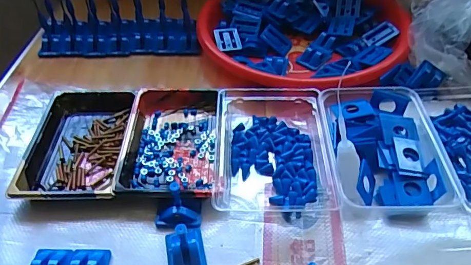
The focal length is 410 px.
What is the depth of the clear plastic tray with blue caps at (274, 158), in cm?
45.3
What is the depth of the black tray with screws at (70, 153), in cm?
46.7
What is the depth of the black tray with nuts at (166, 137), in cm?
46.4
